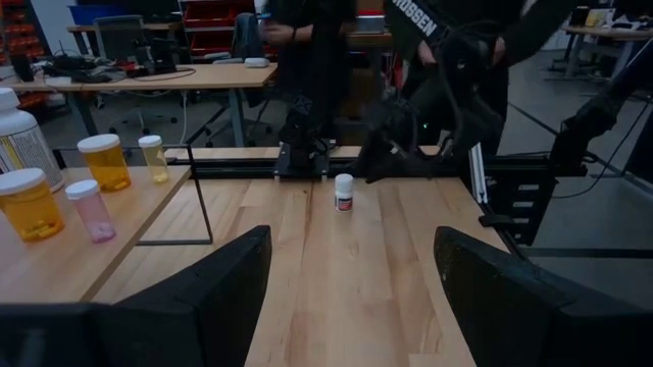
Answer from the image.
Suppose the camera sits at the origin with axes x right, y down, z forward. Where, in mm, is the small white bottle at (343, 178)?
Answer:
[29, -15, 646]
